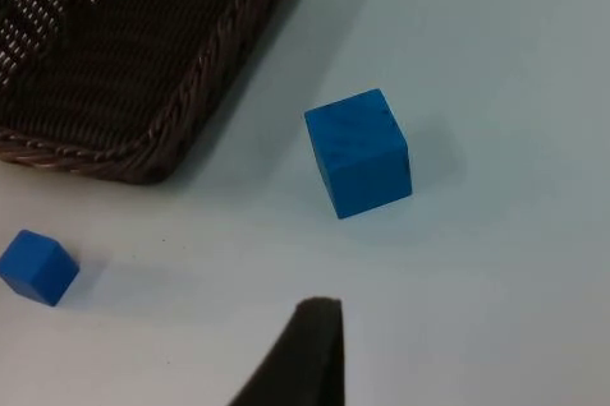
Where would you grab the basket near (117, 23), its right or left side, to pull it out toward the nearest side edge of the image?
left
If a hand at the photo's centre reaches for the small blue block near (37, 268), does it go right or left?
left
